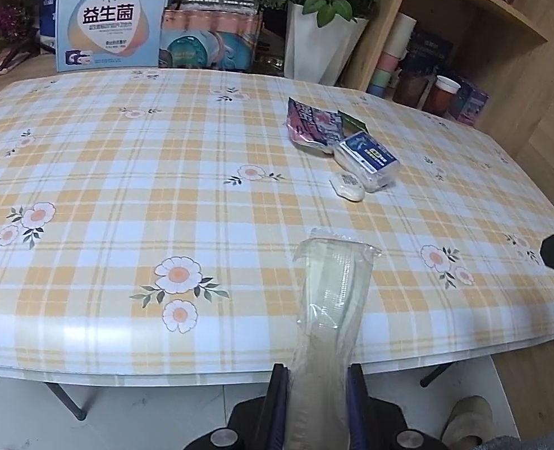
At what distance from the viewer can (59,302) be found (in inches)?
9.07

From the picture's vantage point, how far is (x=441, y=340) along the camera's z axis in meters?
0.286

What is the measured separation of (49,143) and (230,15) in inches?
16.32

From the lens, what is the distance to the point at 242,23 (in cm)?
60.1

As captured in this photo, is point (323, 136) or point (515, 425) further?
point (515, 425)

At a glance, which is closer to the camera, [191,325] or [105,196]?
[191,325]

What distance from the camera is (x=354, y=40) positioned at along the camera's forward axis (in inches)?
26.53

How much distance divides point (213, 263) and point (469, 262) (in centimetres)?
29.2

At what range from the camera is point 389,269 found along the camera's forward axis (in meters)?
0.327

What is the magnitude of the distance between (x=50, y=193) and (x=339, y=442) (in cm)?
36.3

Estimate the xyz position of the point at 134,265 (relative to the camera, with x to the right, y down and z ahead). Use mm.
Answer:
(-120, 30, 272)

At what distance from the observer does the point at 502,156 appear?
2.316 feet

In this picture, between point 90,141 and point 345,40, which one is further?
point 345,40

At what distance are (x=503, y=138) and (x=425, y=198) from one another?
0.600 metres

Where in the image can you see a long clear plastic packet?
(326,349)

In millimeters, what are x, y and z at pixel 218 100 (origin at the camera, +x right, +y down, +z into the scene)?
(-97, -205, 535)

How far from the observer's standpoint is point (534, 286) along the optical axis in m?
0.365

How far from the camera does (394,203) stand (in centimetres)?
41.3
